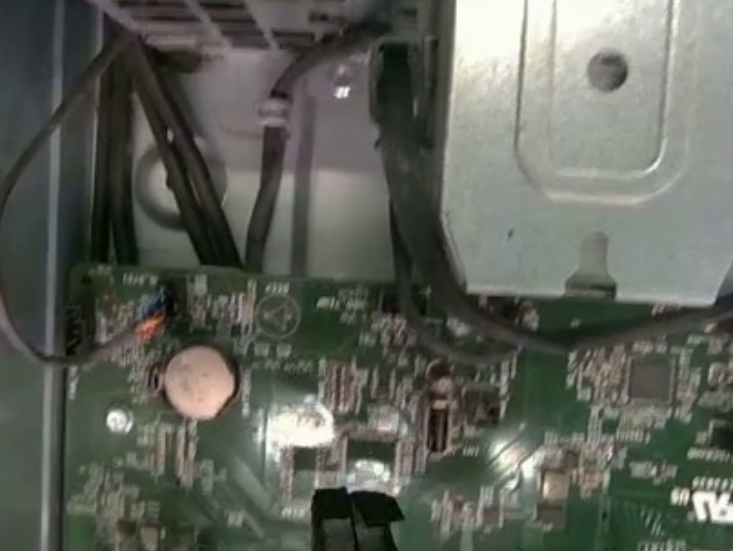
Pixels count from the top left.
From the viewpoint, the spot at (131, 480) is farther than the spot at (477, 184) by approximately nine centimetres.
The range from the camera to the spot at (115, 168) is twenty-one centimetres.
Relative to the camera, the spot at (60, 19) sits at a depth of eighteen centimetres.
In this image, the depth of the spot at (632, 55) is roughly eleven centimetres.
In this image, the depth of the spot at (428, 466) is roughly twenty-one centimetres.
